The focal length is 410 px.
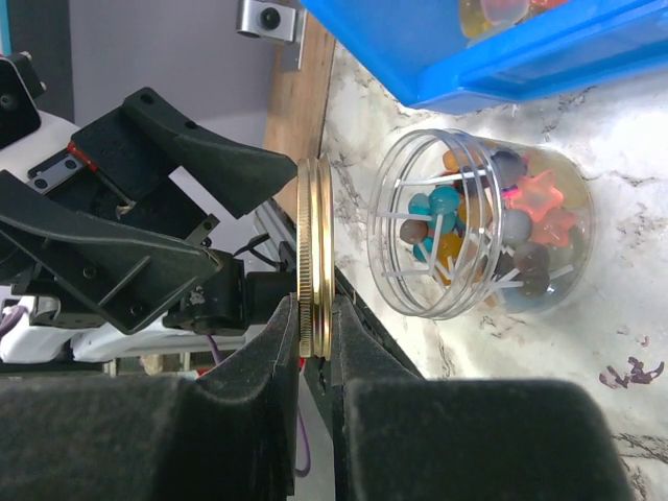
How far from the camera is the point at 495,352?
0.705 feet

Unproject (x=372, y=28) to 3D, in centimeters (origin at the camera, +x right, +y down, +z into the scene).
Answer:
(1.5, -9.6, 17.3)

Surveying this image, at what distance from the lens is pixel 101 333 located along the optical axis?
0.488 m

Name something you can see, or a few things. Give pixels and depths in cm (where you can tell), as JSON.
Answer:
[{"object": "round gold lid", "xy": [315, 261], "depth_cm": 13.2}, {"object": "clear jar", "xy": [480, 235]}]

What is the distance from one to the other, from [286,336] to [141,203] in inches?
7.45

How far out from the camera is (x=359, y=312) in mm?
360

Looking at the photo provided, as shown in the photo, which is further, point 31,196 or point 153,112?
point 153,112

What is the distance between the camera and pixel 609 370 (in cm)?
16.0

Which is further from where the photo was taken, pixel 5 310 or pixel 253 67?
pixel 253 67

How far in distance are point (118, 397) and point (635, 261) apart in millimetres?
176

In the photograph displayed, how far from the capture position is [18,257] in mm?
262

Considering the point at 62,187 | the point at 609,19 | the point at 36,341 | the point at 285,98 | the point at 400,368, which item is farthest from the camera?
the point at 285,98

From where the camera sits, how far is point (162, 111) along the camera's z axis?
0.831ft

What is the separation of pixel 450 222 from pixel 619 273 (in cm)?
7.0

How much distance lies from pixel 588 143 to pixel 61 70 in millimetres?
616

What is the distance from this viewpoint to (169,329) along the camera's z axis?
451 mm

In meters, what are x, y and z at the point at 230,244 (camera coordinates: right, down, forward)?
(-0.194, -0.016, 0.743)

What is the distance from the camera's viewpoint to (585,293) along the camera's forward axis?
170 millimetres
